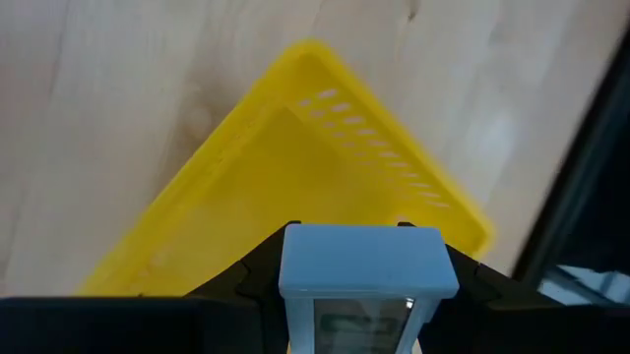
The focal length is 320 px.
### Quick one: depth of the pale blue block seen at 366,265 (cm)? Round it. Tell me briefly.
I'd estimate 6 centimetres.

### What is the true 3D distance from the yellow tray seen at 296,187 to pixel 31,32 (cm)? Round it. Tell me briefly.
Estimated: 13 centimetres.

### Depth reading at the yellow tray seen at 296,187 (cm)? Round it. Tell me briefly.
Around 17 centimetres.

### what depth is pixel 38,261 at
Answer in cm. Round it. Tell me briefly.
14 centimetres or so.

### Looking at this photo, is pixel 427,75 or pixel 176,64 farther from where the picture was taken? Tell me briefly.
Pixel 427,75, by depth.

